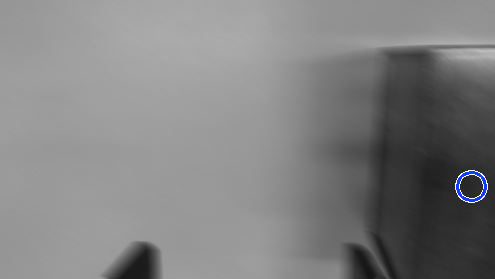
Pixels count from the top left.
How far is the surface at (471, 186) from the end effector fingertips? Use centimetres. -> ~32.2 centimeters
